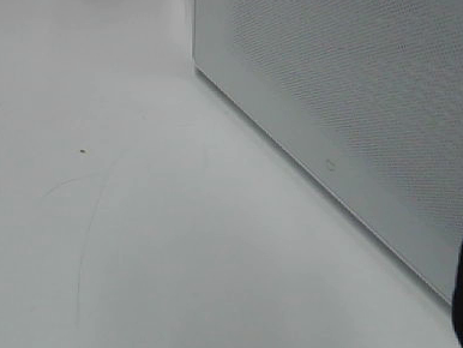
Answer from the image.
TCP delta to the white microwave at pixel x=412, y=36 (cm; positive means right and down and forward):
(10.6, -1.6, 22.1)
